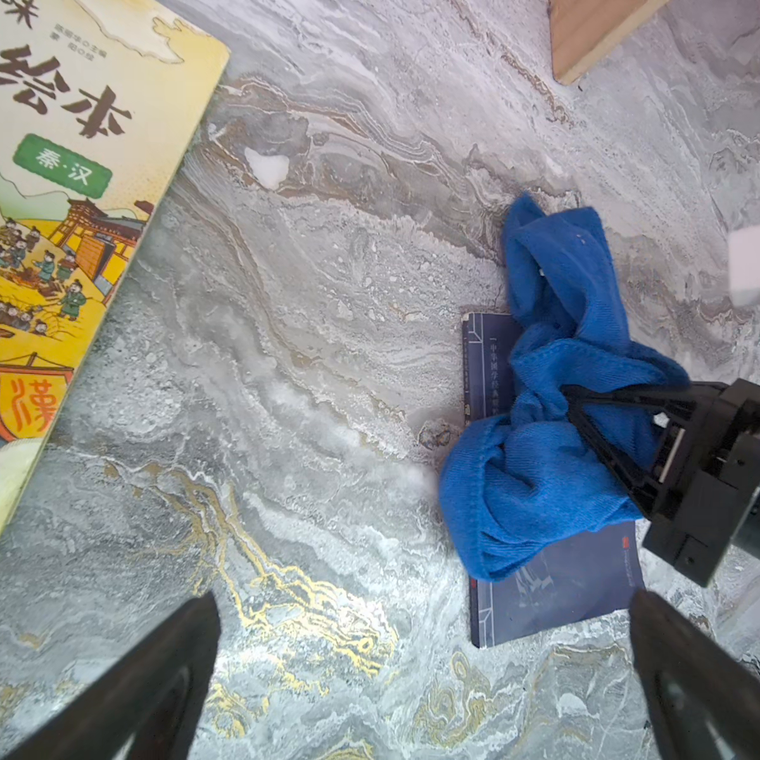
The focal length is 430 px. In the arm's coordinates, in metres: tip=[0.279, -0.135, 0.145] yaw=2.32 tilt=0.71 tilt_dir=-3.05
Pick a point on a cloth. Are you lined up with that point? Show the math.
Cloth: pixel (527, 486)
Going straight down, the gripper lands at: (300, 502)
Error right in the picture ~ 0.108 m
Error up in the picture ~ 0.005 m
Picture right, in the arm's axes = (cos(yaw), sin(yaw)) = (cos(2.32), sin(2.32)) = (-0.681, 0.732)
Picture up, in the arm's axes = (-sin(yaw), cos(yaw)) = (-0.732, -0.681)
Move = error right * picture right + error up * picture up = 0.108 * (-0.681, 0.732) + 0.005 * (-0.732, -0.681) = (-0.077, 0.076) m
New position = tip + move = (0.279, -0.135) + (-0.077, 0.076) = (0.202, -0.059) m
Distance to move = sqrt((-0.077)**2 + 0.076**2) = 0.108 m
Lined up (within 0.02 m)? 0.108 >= 0.02, so no
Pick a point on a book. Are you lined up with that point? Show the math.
Book: pixel (8, 120)
Going straight down, the gripper lands at: (300, 502)
Error right in the picture ~ -0.117 m
Error up in the picture ~ 0.152 m
Picture right, in the arm's axes = (cos(yaw), sin(yaw)) = (cos(2.32), sin(2.32)) = (-0.681, 0.732)
Picture up, in the arm's axes = (-sin(yaw), cos(yaw)) = (-0.732, -0.681)
Move = error right * picture right + error up * picture up = -0.117 * (-0.681, 0.732) + 0.152 * (-0.732, -0.681) = (-0.032, -0.189) m
New position = tip + move = (0.279, -0.135) + (-0.032, -0.189) = (0.247, -0.324) m
Distance to move = sqrt((-0.032)**2 + (-0.189)**2) = 0.192 m
Lined up (within 0.02 m)? 0.192 >= 0.02, so no
